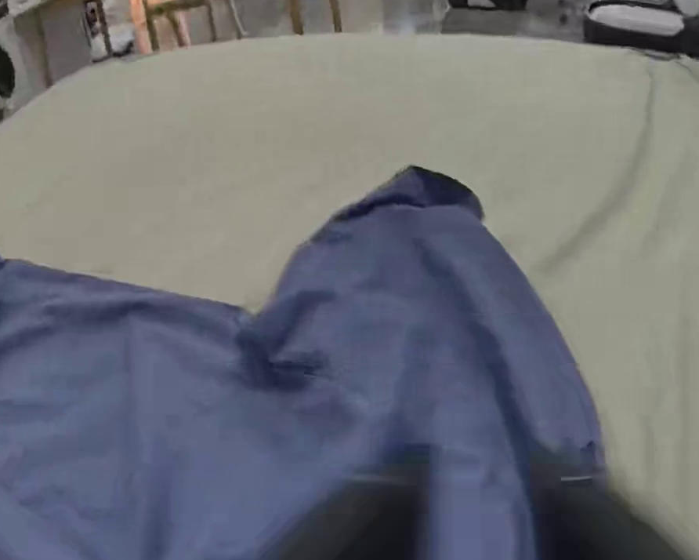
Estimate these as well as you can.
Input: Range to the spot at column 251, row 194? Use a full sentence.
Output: From where the picture was taken, the spot at column 251, row 194 is about 0.403 m away.
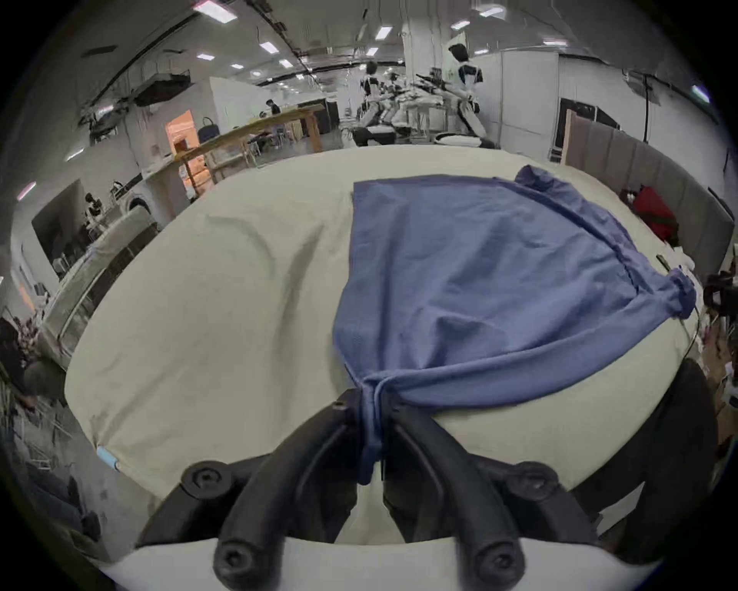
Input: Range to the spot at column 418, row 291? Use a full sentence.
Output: From where the picture was taken, the spot at column 418, row 291 is about 0.183 m away.
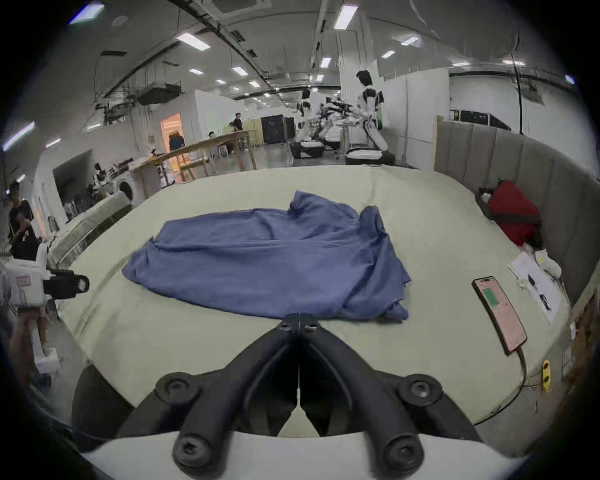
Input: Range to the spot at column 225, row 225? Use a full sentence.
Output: From where the picture was taken, the spot at column 225, row 225 is about 0.445 m away.
